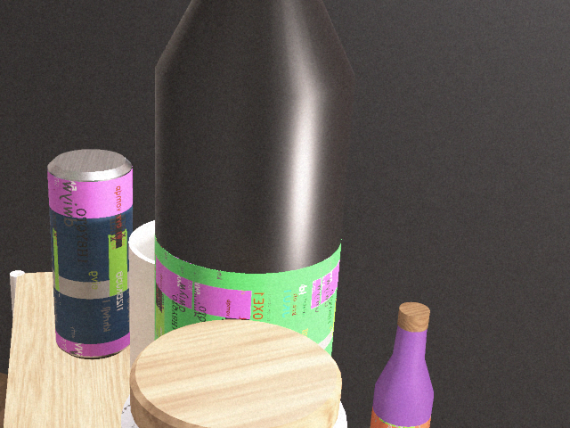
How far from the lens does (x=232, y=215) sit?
1.187 ft

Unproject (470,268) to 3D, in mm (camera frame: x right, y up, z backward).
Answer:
(235, -69, -1103)

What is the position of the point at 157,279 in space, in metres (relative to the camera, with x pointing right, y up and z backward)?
(-0.059, -0.030, -0.404)

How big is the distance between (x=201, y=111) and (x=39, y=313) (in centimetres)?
34.5

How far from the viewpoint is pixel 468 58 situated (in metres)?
1.017

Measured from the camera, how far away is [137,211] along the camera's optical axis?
128.7 centimetres

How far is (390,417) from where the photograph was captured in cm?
86.7

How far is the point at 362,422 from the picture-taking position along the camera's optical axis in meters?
1.247

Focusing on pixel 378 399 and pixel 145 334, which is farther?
pixel 378 399

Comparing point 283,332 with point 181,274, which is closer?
point 283,332

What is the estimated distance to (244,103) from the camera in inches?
13.52

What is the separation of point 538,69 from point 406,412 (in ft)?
1.371

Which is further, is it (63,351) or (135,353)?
(63,351)

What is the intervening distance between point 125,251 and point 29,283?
15.3 cm

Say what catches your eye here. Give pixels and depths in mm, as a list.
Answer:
- can (91, 251): 552 mm

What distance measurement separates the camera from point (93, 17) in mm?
1207

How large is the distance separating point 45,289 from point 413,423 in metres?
0.396

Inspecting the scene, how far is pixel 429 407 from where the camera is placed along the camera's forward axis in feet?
2.861
